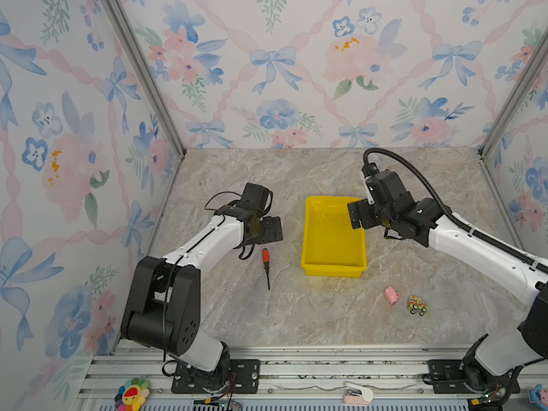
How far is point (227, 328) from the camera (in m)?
0.83
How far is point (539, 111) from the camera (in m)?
0.97
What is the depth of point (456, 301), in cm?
87.0
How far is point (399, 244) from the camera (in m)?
0.98
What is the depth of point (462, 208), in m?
1.06
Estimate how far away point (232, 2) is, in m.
0.85
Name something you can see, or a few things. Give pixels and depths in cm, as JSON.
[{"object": "white pink clip toy", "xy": [355, 395], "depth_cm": 71.5}, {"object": "aluminium rail frame", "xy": [297, 384], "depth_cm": 75.4}, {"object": "pink pig toy", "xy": [390, 293], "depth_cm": 86.0}, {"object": "colourful toy car", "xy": [415, 304], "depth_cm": 84.0}, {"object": "rainbow flower toy", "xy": [133, 394], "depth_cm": 72.3}]
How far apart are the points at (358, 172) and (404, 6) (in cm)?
54.2
